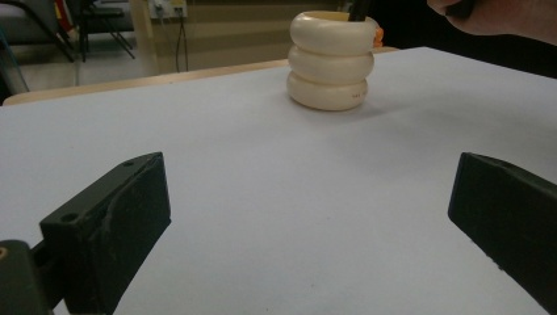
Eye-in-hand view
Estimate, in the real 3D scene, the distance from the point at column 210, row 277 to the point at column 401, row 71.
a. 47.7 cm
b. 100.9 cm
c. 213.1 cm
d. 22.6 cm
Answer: a. 47.7 cm
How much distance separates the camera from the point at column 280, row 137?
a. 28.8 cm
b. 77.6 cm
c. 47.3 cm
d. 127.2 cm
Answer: a. 28.8 cm
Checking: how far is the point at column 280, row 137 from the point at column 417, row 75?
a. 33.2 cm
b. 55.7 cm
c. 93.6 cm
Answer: a. 33.2 cm
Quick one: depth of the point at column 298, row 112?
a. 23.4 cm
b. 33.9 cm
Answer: b. 33.9 cm
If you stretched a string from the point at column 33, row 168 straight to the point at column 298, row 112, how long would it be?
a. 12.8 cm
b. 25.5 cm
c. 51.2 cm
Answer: b. 25.5 cm
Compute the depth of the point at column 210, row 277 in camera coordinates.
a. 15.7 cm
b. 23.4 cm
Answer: a. 15.7 cm
